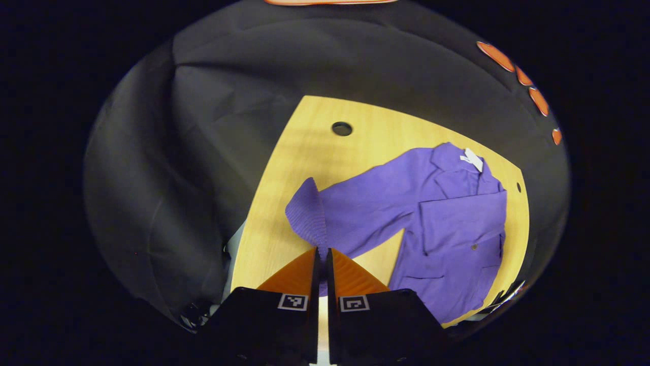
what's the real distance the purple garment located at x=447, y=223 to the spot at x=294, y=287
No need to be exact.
362 mm
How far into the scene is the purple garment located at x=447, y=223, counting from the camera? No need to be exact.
282 mm
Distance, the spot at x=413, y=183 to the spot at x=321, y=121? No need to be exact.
302 mm
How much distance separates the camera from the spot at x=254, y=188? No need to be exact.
902 mm
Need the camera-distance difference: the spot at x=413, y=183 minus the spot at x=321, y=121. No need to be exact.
-89 mm
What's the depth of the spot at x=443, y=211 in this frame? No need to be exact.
296 mm
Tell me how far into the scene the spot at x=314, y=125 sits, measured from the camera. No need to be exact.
413 mm
